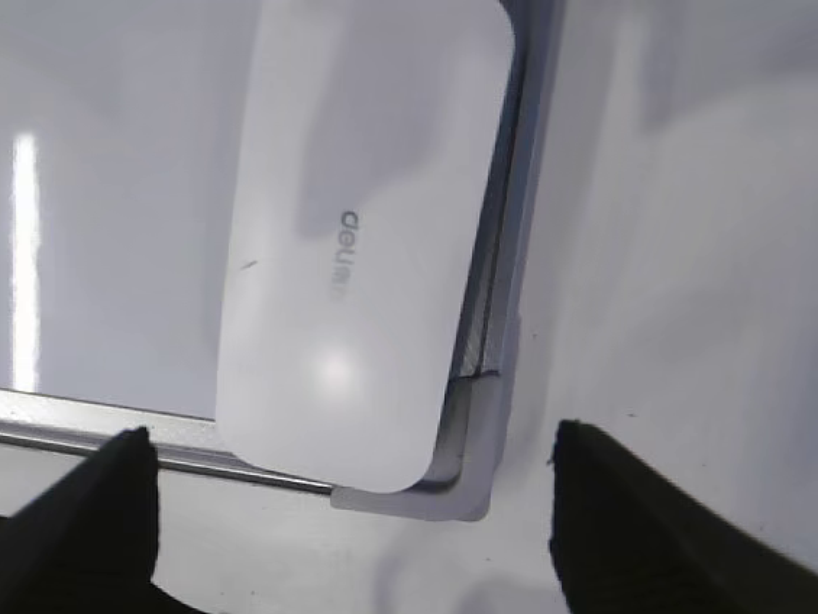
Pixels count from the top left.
Measured at the fingertips, my distance to the eraser is 2.7 in.
